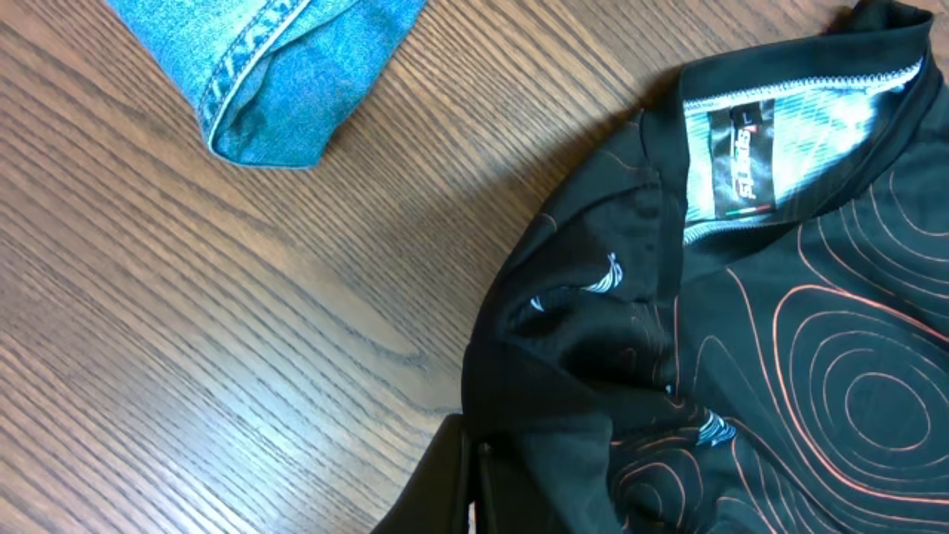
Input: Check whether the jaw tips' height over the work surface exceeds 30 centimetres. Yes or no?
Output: No.
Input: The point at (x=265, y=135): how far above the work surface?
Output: Roughly 2.2 centimetres.
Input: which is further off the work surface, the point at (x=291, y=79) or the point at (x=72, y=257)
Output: The point at (x=291, y=79).
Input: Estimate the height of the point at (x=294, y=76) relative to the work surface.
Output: Roughly 2.0 centimetres.
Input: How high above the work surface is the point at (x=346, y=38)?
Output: Roughly 1.7 centimetres.
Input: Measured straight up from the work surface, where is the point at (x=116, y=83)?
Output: Roughly 0.0 centimetres.
